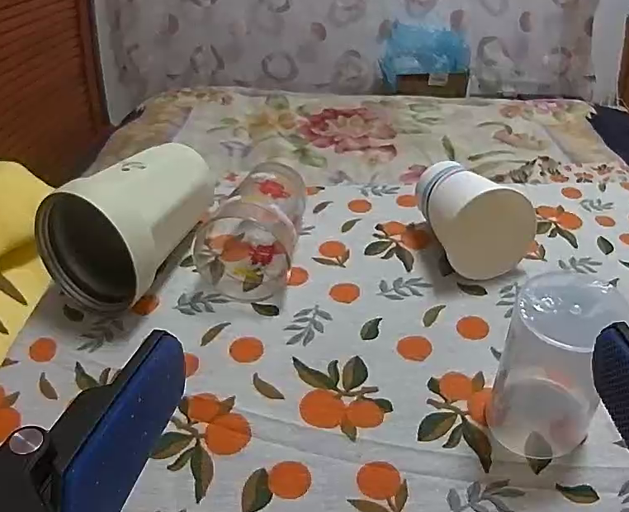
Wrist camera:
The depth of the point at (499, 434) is 0.236 metres.
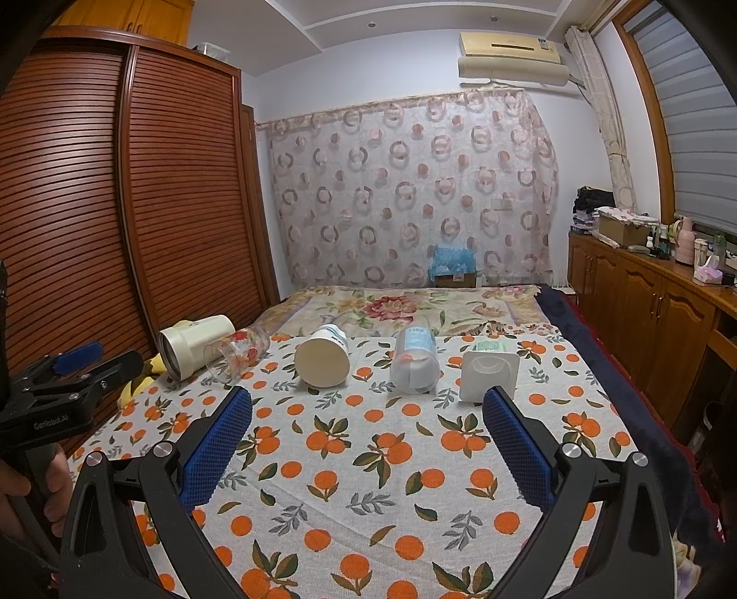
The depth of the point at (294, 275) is 2.481 metres.
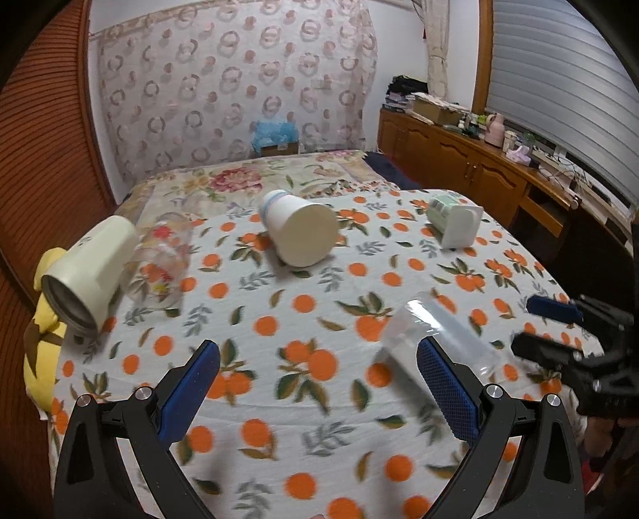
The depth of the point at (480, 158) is 1.107 metres.
